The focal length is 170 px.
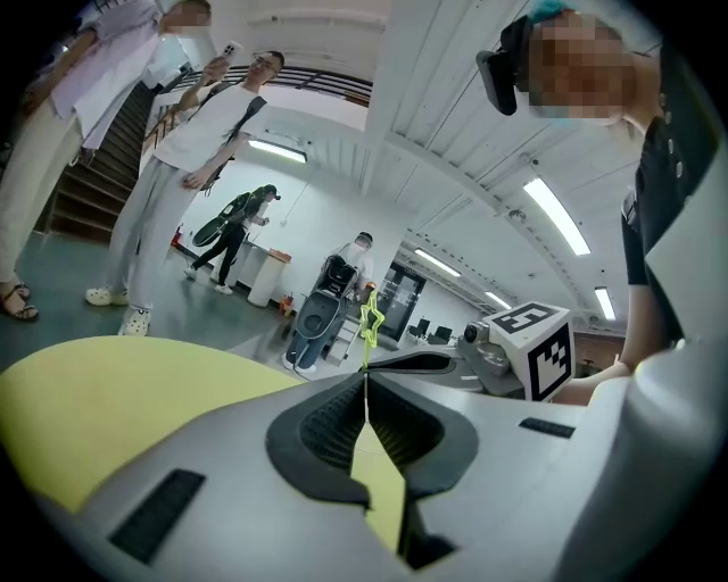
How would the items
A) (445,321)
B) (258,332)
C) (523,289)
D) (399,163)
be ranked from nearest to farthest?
(258,332), (399,163), (523,289), (445,321)

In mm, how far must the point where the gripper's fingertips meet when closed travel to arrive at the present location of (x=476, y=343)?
99

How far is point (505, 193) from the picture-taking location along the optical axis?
5.078 feet

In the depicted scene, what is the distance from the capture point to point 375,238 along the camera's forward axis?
2.808 meters

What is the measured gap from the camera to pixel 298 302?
2.623 m

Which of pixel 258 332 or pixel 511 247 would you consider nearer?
pixel 258 332

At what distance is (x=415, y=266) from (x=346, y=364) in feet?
9.676

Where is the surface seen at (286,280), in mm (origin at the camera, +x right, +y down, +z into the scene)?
(-1243, -157, 2590)

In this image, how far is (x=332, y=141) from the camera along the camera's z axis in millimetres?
2010

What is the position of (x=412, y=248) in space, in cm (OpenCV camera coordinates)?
(109.5, -95.4, 377.8)

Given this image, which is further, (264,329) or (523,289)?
(523,289)

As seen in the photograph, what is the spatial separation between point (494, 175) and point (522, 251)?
5.132 feet

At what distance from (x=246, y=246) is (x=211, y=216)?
52.73 inches

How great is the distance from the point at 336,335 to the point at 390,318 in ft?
8.056

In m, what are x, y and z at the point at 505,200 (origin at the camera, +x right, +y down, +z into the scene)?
(1.753, -1.114, 1.633)

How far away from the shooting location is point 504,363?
0.104 metres

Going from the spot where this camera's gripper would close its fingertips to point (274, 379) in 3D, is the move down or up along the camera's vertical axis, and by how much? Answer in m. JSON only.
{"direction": "down", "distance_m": 0.160}

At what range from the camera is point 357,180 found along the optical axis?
2704 mm

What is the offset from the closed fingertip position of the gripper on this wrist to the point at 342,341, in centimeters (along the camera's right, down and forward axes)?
(-30.5, 66.6, 221.3)

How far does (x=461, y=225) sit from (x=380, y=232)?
1383 mm

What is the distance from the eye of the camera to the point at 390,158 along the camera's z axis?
195.7cm

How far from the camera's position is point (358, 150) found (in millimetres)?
2029

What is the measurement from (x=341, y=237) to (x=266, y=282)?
1353mm

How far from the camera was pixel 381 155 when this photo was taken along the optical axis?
1958mm

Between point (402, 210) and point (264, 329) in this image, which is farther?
point (402, 210)

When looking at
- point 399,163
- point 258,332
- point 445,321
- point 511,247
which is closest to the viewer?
point 258,332

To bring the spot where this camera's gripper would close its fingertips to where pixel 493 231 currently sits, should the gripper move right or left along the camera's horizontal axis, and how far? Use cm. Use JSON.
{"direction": "right", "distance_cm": 202.0}
